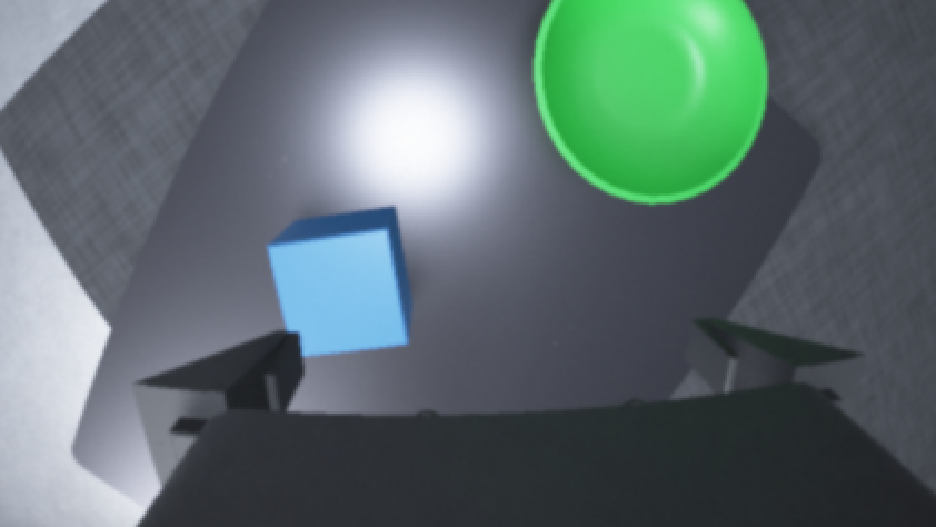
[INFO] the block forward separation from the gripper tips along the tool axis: 85 mm
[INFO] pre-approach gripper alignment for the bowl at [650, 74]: right: 86 mm, up: 76 mm
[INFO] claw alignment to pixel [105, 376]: left: 217 mm, down: 93 mm
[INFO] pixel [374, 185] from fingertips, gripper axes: left: 48 mm, up: 21 mm, forward: 136 mm
